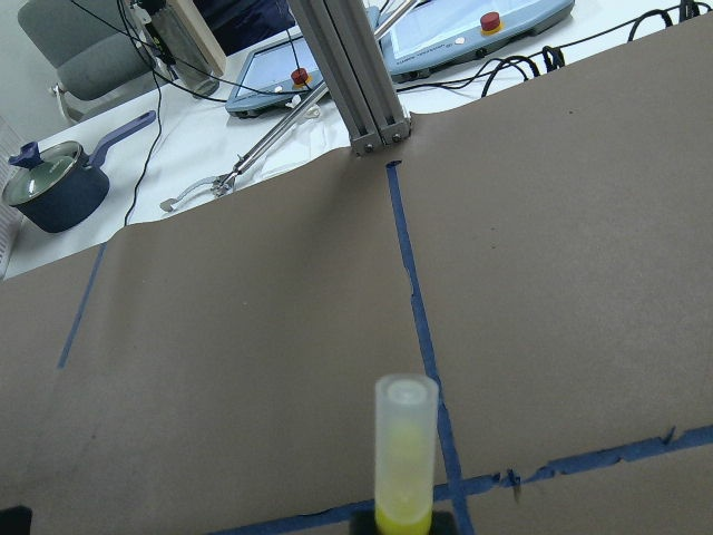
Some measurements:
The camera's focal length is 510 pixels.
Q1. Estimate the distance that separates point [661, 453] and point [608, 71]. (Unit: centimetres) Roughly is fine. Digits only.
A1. 38

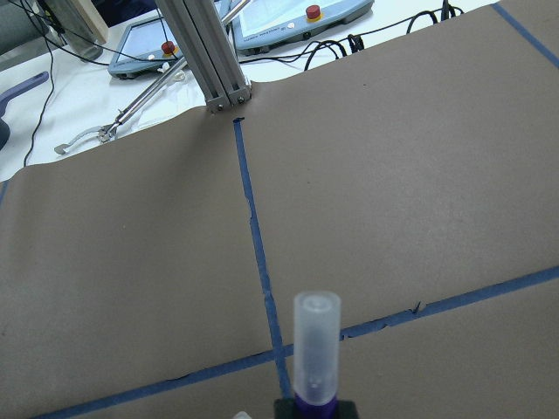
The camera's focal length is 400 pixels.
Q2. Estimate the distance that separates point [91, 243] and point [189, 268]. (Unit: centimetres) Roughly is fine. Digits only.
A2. 16

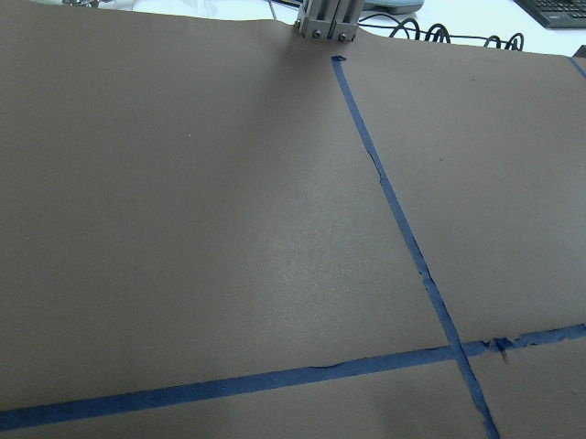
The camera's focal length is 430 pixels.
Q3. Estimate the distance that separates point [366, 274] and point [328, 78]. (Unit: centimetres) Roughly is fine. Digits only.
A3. 24

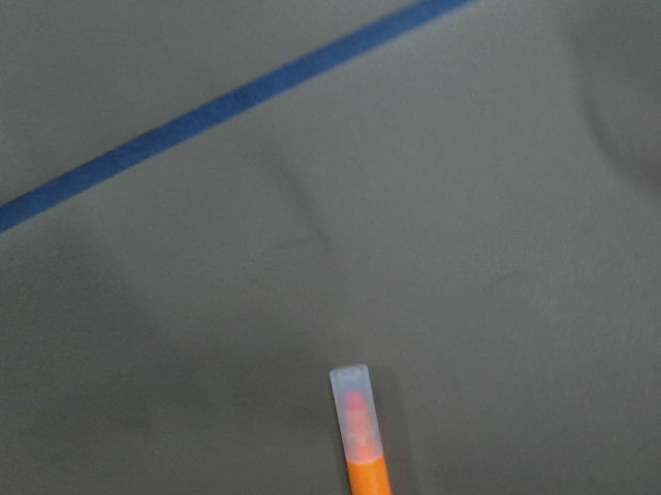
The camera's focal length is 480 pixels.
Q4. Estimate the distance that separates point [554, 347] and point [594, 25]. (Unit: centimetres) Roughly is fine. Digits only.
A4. 12

